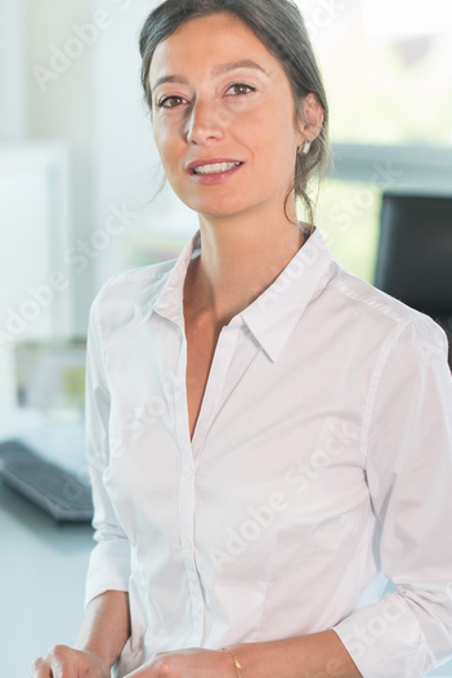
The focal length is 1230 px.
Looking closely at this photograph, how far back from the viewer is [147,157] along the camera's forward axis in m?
3.77

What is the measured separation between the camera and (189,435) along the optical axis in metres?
1.25

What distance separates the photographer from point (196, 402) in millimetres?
1286

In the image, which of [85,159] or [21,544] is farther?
[85,159]

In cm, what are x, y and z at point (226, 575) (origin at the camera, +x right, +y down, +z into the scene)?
(0, 23, 120)

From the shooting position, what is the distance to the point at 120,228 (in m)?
3.70

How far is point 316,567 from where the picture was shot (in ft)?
3.92

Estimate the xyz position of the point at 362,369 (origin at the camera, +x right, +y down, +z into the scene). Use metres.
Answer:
(0.13, 0.03, 1.18)

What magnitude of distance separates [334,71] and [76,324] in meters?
1.08

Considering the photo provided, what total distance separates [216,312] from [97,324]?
0.53 ft

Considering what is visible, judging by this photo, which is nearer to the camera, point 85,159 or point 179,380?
point 179,380

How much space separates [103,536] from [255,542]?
288 mm

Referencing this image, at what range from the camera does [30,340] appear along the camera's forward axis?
7.76 ft

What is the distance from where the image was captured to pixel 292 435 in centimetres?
119

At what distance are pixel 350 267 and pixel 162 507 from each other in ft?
7.80

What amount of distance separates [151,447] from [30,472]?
796 mm

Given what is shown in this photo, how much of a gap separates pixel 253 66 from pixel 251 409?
35cm

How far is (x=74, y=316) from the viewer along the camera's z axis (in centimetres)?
374

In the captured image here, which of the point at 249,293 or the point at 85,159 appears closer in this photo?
the point at 249,293

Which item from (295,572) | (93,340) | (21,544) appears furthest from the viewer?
(21,544)

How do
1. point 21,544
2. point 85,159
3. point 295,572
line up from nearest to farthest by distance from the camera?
1. point 295,572
2. point 21,544
3. point 85,159

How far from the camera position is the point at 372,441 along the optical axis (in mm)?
1180

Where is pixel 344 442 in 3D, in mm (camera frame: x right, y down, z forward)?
(113, 99, 1184)
